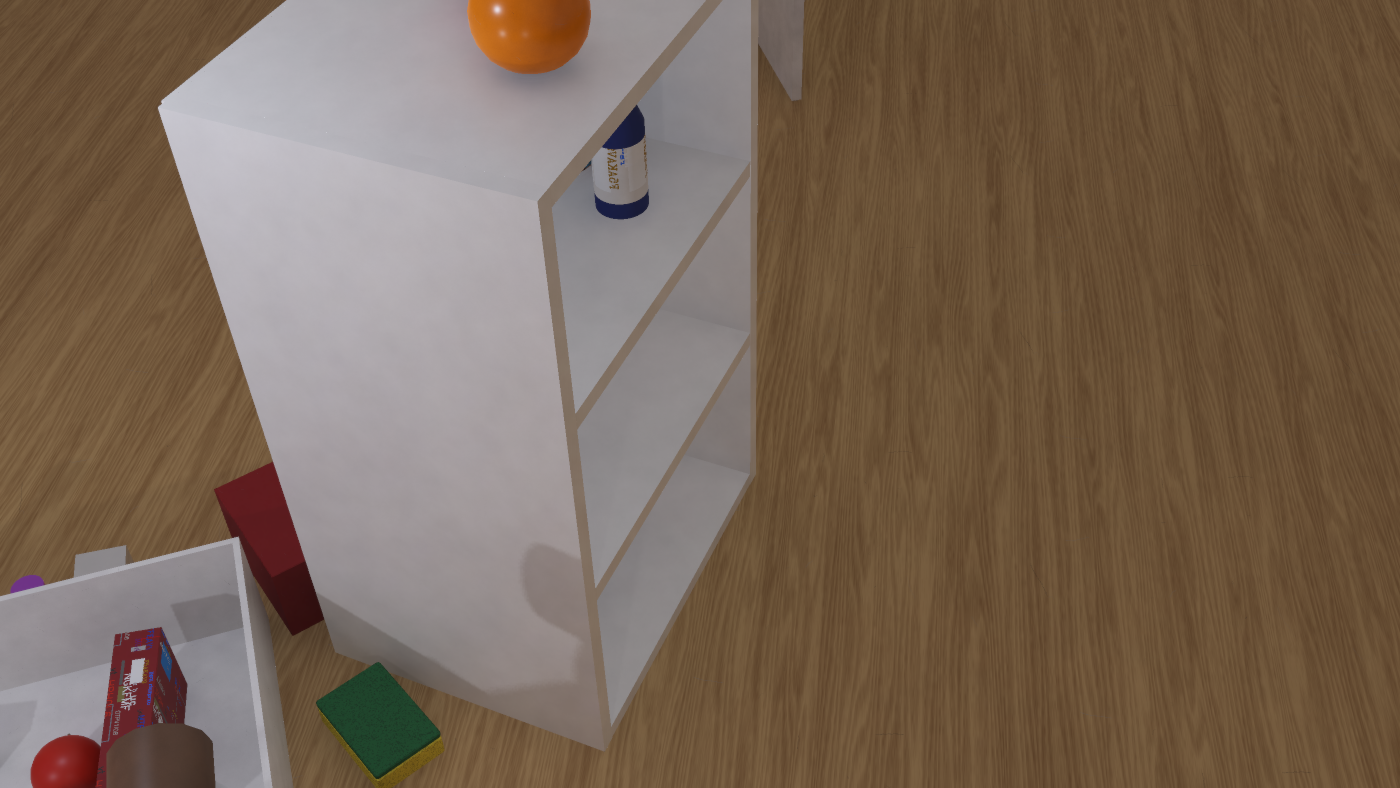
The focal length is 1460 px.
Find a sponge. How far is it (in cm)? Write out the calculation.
Location: (380, 726)
Opposite edges: (347, 752), (412, 700)
Apparent size = √((412 - 347)² + (752 - 700)²) = 83 px
True size ≈ 7.0 cm
Distance = focal length · true size / apparent size = 1460 · 7.0 / 83 = 123.1 cm
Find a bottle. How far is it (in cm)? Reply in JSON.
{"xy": [622, 170], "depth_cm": 115.4}
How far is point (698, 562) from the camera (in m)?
1.428
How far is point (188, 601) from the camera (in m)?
1.353
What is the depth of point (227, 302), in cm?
107.7
